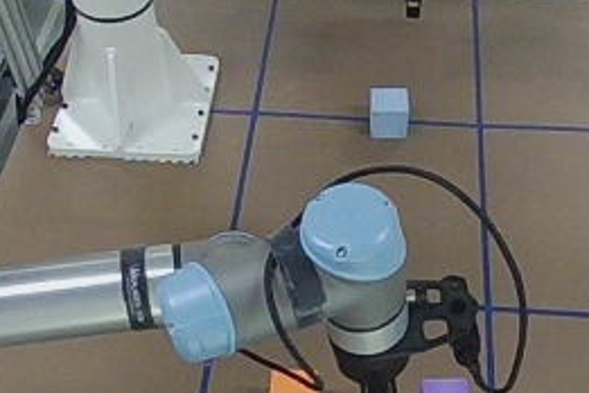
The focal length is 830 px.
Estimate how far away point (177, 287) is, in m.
0.628
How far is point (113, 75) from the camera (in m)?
1.346
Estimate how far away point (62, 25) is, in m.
1.332
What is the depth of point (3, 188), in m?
1.369
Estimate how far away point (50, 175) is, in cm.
139.1
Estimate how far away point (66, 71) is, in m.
1.413
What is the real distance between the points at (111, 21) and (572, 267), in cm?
79.8
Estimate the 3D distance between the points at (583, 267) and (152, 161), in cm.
72.3
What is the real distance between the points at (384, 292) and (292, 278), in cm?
7.6
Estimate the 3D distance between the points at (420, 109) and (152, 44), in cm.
47.3
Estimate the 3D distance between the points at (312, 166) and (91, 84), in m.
0.407
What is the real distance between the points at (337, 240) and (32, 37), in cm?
100.0
